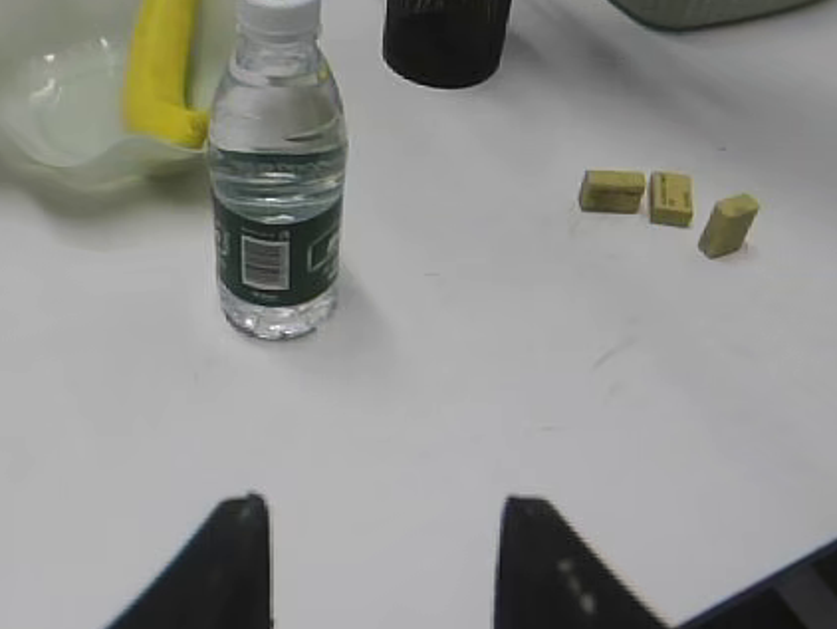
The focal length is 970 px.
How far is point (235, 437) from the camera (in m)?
0.428
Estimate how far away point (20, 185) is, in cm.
53.3
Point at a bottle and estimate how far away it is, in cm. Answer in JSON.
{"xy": [278, 133], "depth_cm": 38.3}
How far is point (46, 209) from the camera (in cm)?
52.2
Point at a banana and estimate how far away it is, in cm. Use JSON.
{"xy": [155, 112], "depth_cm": 51.7}
